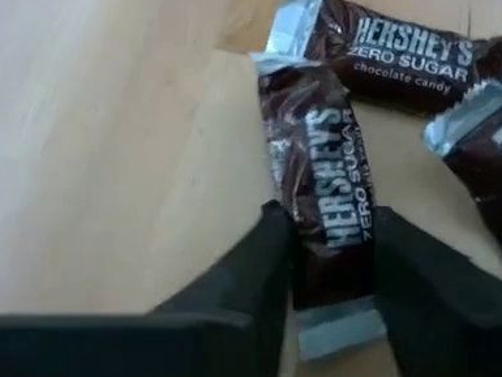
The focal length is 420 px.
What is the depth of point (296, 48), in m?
0.119
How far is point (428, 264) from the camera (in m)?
0.074
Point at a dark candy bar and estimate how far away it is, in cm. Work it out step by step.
Location: (408, 65)
Opposite edges: (392, 106), (412, 22)
Span in the image = √((412 - 392)² + (106 - 22)²) = 86 px
Physical span ≈ 2.3 cm
Depth = focal length × physical span / span in the image = 420 × 2.3 / 86 = 11.2 cm
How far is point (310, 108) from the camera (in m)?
0.099
